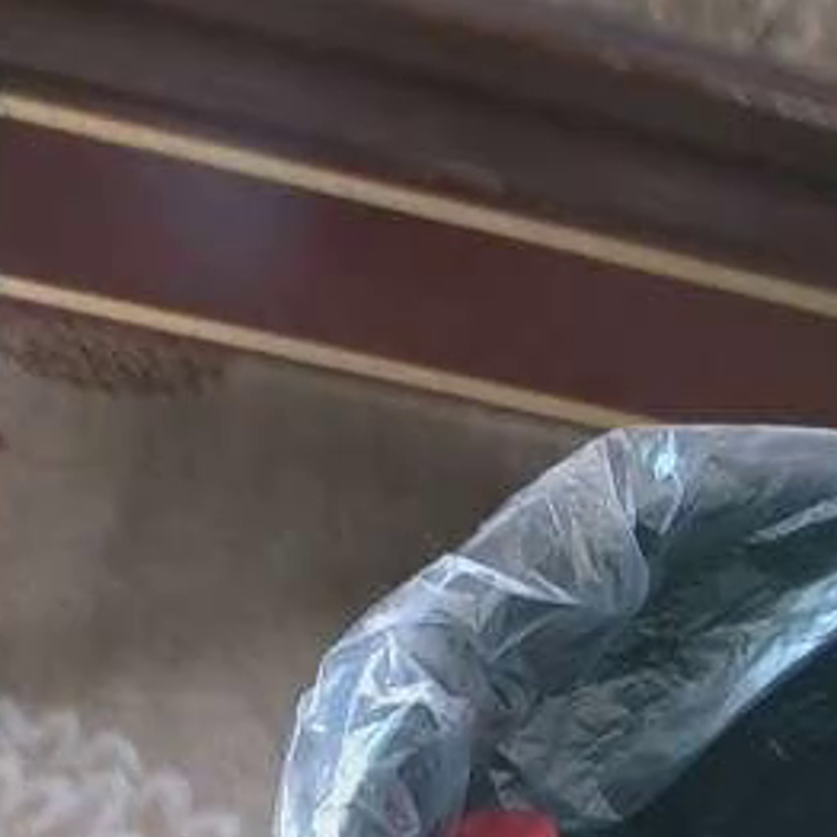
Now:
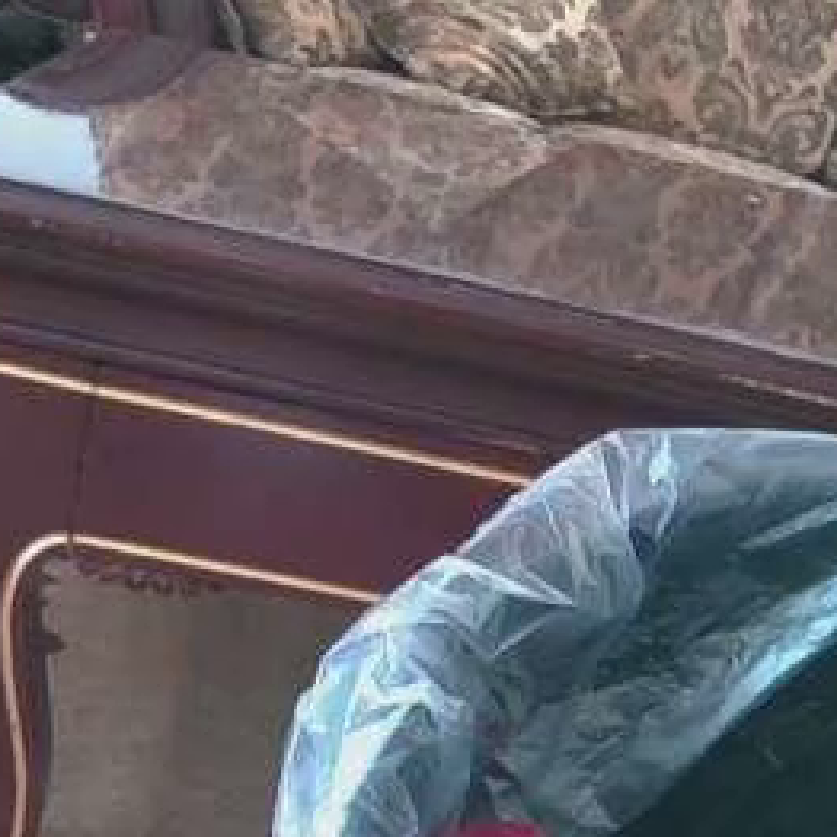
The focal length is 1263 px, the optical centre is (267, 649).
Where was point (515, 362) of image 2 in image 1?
[473, 68]
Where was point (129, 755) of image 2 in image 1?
[69, 551]
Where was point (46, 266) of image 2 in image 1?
out of view
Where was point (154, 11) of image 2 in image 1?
out of view
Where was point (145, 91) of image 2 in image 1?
out of view
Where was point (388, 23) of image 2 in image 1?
out of view
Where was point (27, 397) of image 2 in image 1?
out of view
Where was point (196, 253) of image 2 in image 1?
out of view
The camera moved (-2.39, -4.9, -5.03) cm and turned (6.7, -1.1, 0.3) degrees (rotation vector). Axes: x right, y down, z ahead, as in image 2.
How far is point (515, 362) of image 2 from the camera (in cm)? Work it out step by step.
Same point in image 1: (473, 68)
Lens distortion: small
With the camera's turn undone = (473, 68) rotated by (-6.7, 1.1, -0.3) degrees = (486, 236)
Shift in y = 236 - 362 = -126 px
Pixels from centre = 236 - 649 = -413 px
Depth = (focal length · move down - pixels from centre · move ahead) / shift = (1263 · (-4.9) - (-413) · (-5.03)) / (-126) = (-6188.7 - 2077.39) / (-126) = -8266.09 / (-126) = 65.6 cm
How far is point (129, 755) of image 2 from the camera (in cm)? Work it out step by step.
Same point in image 1: (69, 551)
Lens distortion: small
With the camera's turn undone = (69, 551) rotated by (-6.7, 1.1, -0.3) degrees = (94, 700)
Shift in y = 700 - 755 = -55 px
Pixels from centre = 700 - 649 = 51 px
Depth = (focal length · move down - pixels from centre · move ahead) / shift = (1263 · (-4.9) - 51 · (-5.03)) / (-55) = (-6188.7 - (-256.53)) / (-55) = -5932.17 / (-55) = 107.9 cm
